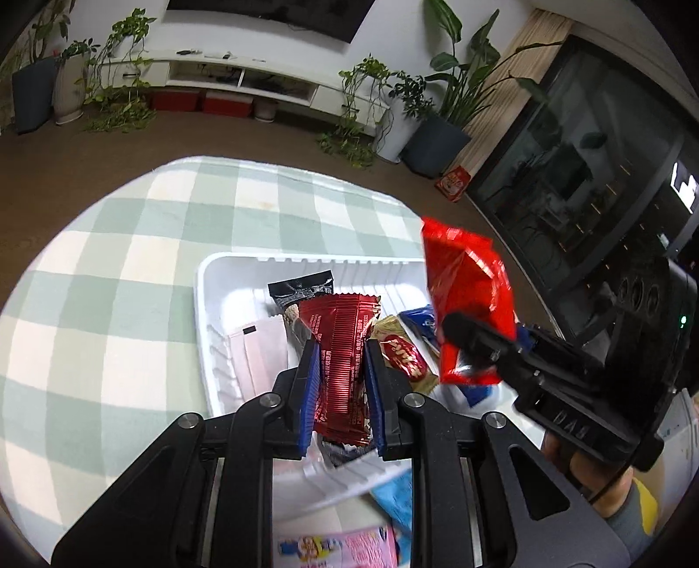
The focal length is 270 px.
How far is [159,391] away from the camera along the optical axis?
0.490 ft

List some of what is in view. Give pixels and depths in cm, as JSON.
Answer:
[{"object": "black wrapper", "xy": [302, 288], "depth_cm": 22.3}, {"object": "white tray", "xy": [205, 305], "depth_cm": 17.9}, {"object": "checked counter", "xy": [131, 244], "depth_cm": 20.4}, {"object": "dark red foil bar", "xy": [343, 350], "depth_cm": 12.0}, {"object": "gold-and-red bar", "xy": [402, 354], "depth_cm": 23.9}, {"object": "pale sachet", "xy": [258, 354], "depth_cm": 18.6}]

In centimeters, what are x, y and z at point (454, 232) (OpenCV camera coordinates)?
(7.3, -3.0, 16.3)

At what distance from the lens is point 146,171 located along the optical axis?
0.914 meters

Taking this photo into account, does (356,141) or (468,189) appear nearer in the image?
(356,141)

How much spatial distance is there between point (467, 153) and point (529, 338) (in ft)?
8.149

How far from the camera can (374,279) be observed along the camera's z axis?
0.993 feet

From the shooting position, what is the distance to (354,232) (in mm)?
359

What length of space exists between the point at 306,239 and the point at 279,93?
66.53 inches

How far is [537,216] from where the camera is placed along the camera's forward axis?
2.003m

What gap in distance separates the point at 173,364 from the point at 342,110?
1843 mm

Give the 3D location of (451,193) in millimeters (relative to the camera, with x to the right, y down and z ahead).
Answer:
(913, -710, 2020)

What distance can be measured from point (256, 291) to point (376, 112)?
6.055 feet

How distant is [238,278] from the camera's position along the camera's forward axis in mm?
225

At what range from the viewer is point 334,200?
378mm

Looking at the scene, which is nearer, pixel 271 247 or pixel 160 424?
pixel 160 424

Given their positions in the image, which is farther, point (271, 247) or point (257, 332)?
point (271, 247)

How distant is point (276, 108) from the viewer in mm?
1583
